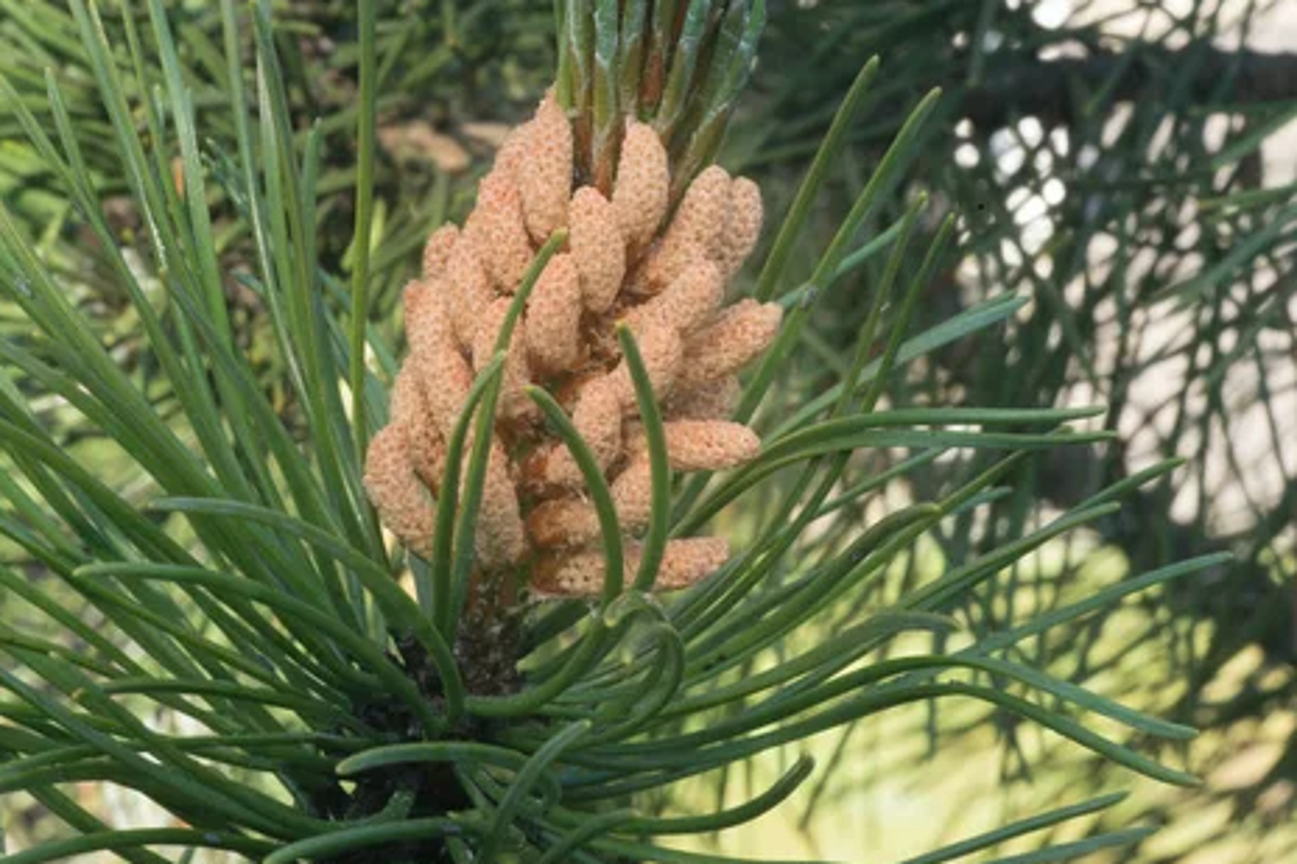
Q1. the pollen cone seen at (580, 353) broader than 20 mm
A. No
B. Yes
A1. B

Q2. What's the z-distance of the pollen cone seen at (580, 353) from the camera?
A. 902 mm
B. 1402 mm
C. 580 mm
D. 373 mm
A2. D

